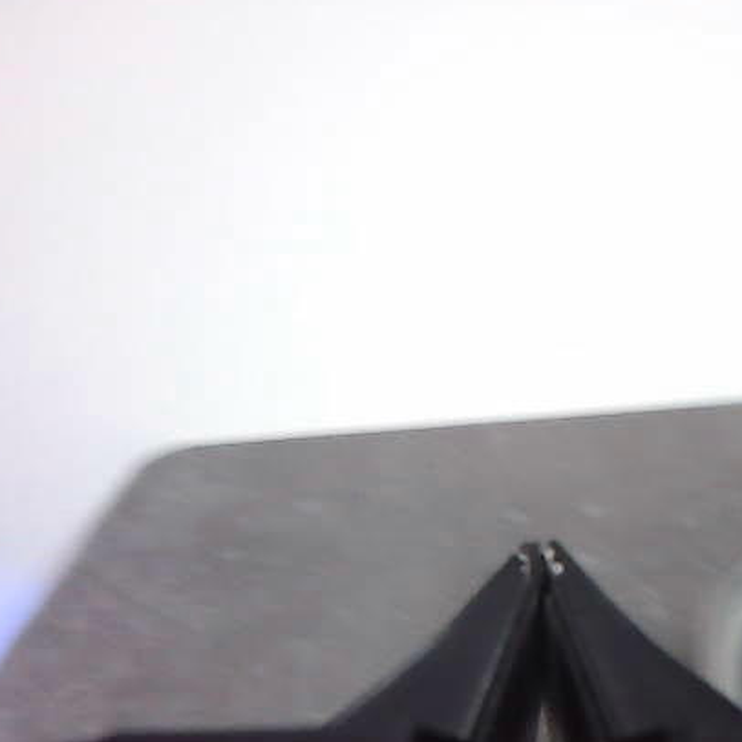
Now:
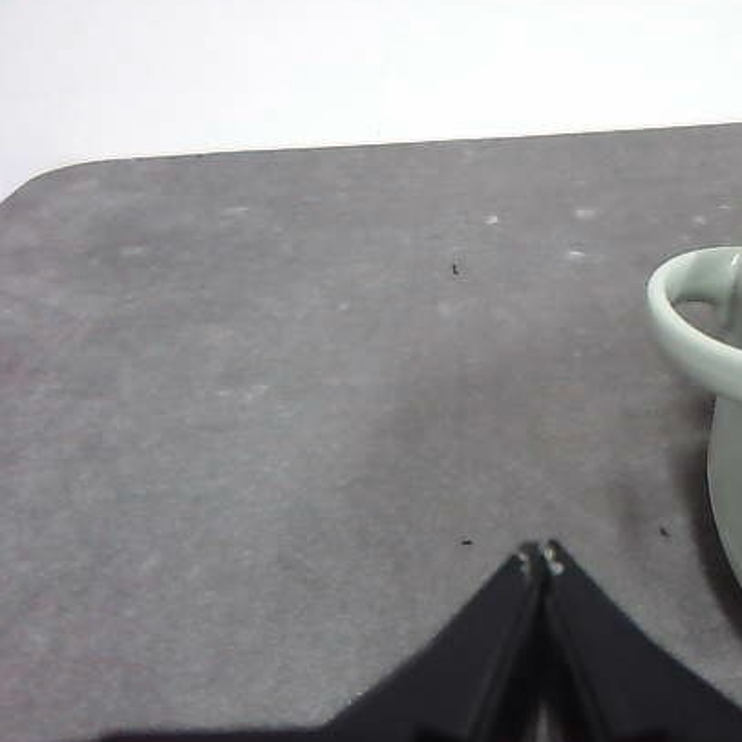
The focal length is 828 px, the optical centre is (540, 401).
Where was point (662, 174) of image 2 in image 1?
[658, 464]
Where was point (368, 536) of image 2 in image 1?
out of view
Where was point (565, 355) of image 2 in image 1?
hidden
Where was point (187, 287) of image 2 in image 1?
[276, 594]
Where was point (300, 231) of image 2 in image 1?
[364, 530]
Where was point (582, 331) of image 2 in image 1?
hidden
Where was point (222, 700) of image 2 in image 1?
out of view
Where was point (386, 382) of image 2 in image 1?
hidden
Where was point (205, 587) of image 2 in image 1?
out of view
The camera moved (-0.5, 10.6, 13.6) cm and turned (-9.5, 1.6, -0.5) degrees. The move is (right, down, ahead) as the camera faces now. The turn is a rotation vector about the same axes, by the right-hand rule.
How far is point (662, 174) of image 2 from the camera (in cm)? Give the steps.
In image 1: (658, 464)
Lens distortion: small
With the camera's turn undone = (658, 464) rotated by (9.5, -1.6, 0.5) degrees = (635, 327)
Parallax in y = 327 - 174 = 153 px
Pixels from centre = 327 - 401 = -74 px
Depth = (focal length * move down - pixels from centre * move ahead) / parallax = (828 * 10.6 - (-74) * 13.6) / 153 = (8776.8 - (-1006.4)) / 153 = 9783.2 / 153 = 63.9 cm
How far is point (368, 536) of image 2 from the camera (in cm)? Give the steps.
In image 1: out of view, so can't triangulate
Depth: about 30.7 cm
